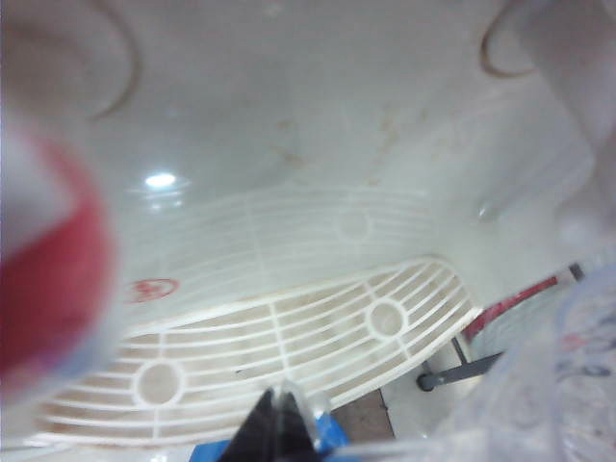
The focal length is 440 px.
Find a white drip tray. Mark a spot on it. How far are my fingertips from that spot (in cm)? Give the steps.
Where the fingertips would meet: pixel (273, 407), depth ≈ 9.5 cm
White drip tray: pixel (290, 328), depth ≈ 23.5 cm
Ahead = object depth − fingertip depth = 23.5 − 9.5 = 14.0 cm
Right of the fingertips ≈ -0.5 cm
Down from the fingertips ≈ 1.4 cm
Straight-line distance = √(ahead² + right² + down²) = √(14.0² + (-0.5)² + 1.4²) = 14.1 cm
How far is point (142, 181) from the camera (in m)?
0.109
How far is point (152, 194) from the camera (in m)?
0.115
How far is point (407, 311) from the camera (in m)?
0.249
